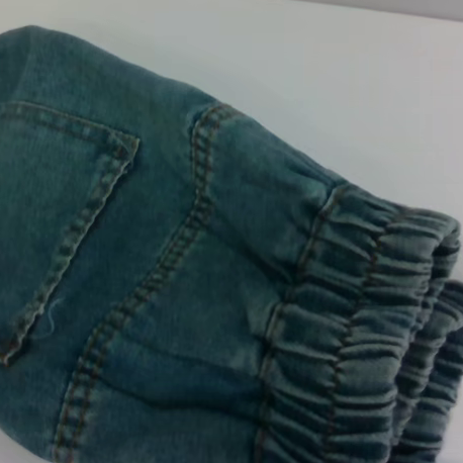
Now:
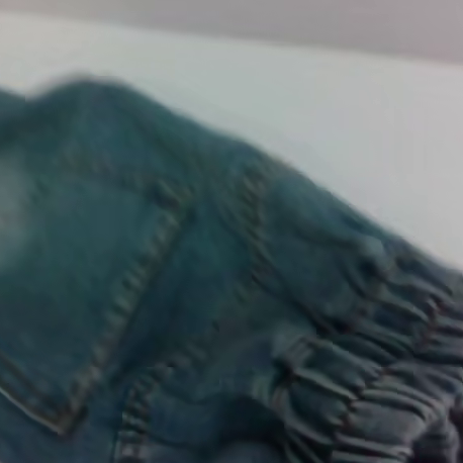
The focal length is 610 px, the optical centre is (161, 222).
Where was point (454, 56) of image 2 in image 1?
[402, 6]
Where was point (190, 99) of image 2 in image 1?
[143, 50]
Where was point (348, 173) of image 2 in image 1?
[293, 127]
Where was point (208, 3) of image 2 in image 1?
out of view
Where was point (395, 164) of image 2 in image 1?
[339, 118]
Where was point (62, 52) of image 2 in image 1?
out of view
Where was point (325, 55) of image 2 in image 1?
[277, 4]
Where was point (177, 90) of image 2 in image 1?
[130, 40]
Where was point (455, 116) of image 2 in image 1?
[399, 69]
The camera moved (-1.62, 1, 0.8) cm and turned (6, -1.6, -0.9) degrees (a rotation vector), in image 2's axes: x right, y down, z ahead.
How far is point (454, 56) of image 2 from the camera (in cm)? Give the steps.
In image 1: (402, 6)
Lens distortion: small
Without the rotation = (402, 6) rotated by (-6, 1.6, 0.9) degrees = (417, 77)
Shift in x = 417 - 454 = -37 px
Pixels from centre = 417 - 161 = 256 px
Depth = (focal length * move right - pixels from centre * move ahead) / shift = (610 * (-1.62) - 256 * 0.8) / (-37) = (-988.2 - 204.8) / (-37) = -1193 / (-37) = 32.2 cm
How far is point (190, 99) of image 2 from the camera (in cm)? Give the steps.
In image 1: (143, 50)
Lens distortion: small
Without the rotation = (143, 50) rotated by (-6, 1.6, 0.9) degrees = (162, 117)
Shift in x = 162 - 190 = -28 px
Pixels from centre = 162 - 161 = 1 px
Depth = (focal length * move right - pixels from centre * move ahead) / shift = (610 * (-1.62) - 1 * 0.8) / (-28) = (-988.2 - 0.8) / (-28) = -989 / (-28) = 35.3 cm
